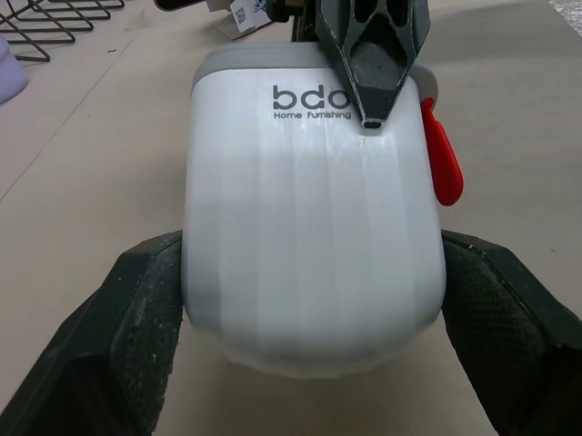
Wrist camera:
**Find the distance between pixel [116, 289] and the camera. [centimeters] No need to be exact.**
About 7 centimeters

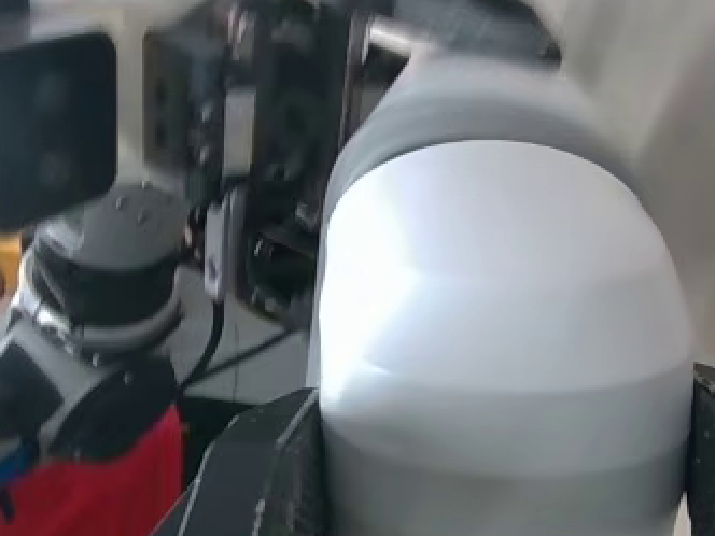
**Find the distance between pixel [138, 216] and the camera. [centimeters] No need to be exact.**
About 32 centimeters

